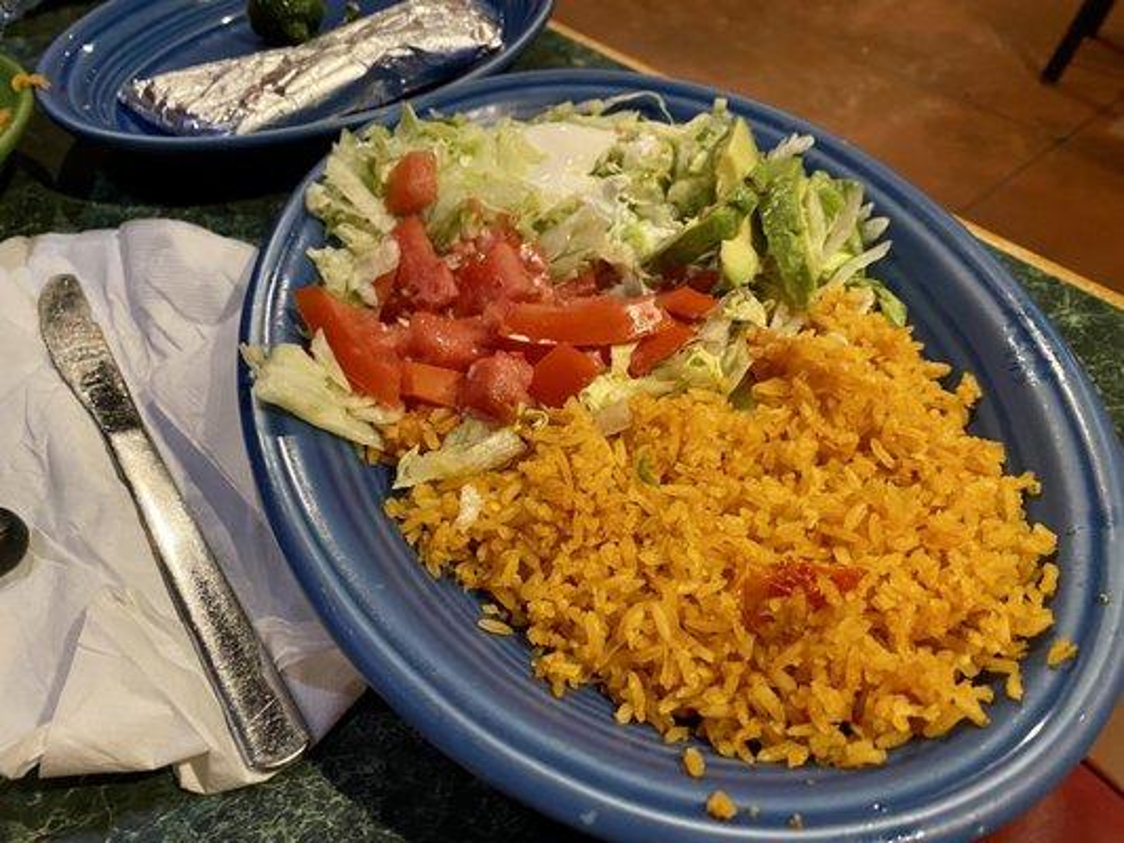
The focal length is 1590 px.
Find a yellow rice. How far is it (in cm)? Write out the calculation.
Pixel: (756, 521)
Opposite edges: (408, 534), (1047, 553)
Size in the image = sqrt((1047 - 408)^2 + (553 - 534)^2) = 639 px
True size: about 19.6 cm
Depth = focal length * true size / size in the image = 1590 * 19.6 / 639 = 48.8 cm
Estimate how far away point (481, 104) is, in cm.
65.3
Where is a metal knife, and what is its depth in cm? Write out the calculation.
Pixel: (173, 538)
Opposite edges: (51, 281), (287, 761)
Size in the image = sqrt((287 - 51)^2 + (761 - 281)^2) = 535 px
True size: about 17.4 cm
Depth = focal length * true size / size in the image = 1590 * 17.4 / 535 = 51.7 cm
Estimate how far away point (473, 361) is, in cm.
54.7
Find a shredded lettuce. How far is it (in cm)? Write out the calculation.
Pixel: (315, 390)
Opposite edges: (243, 348), (380, 437)
Size in the image = sqrt((380 - 243)^2 + (437 - 348)^2) = 163 px
True size: about 5.4 cm
Depth = focal length * true size / size in the image = 1590 * 5.4 / 163 = 52.7 cm
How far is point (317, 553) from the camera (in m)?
0.485
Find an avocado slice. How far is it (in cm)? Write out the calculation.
Pixel: (699, 237)
Opposite edges: (652, 266), (743, 211)
Size in the image = sqrt((743 - 652)^2 + (266 - 211)^2) = 106 px
True size: about 3.9 cm
Depth = focal length * true size / size in the image = 1590 * 3.9 / 106 = 58.5 cm
